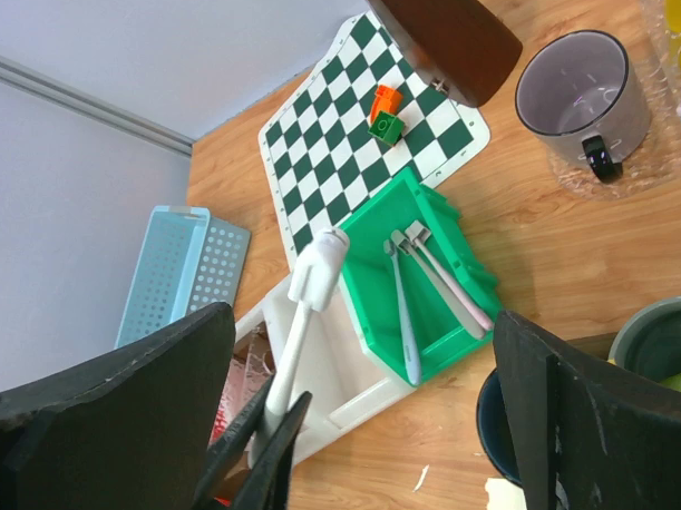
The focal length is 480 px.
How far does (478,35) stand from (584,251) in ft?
0.781

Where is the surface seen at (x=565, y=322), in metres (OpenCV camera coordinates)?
(0.199, 0.060, 0.406)

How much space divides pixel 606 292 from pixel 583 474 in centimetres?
36.1

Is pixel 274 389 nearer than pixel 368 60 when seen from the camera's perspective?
Yes

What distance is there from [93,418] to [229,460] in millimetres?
167

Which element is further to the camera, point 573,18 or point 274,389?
point 573,18

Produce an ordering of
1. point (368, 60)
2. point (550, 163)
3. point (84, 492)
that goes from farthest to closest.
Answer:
point (368, 60) → point (550, 163) → point (84, 492)

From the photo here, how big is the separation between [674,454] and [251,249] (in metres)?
0.749

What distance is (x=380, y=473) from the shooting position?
0.508 metres

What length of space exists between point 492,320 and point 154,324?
0.667 meters

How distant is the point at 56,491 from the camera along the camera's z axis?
0.070 m

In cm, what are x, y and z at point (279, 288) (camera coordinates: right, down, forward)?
(-7.1, 4.0, 57.5)

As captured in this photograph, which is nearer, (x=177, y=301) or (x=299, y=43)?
(x=299, y=43)

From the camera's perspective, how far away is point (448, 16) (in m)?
0.448

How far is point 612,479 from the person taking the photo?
6.8 centimetres

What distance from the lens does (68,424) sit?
72mm

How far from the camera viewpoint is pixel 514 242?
0.459m

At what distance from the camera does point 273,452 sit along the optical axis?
8.97 inches

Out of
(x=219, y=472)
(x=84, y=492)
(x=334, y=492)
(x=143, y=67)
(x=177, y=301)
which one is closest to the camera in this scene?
(x=84, y=492)

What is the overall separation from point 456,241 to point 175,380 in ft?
1.255

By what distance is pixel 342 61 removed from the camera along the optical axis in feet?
2.369

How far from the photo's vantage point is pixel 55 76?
2.823 ft

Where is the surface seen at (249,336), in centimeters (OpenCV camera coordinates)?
(-11.6, 10.5, 62.5)
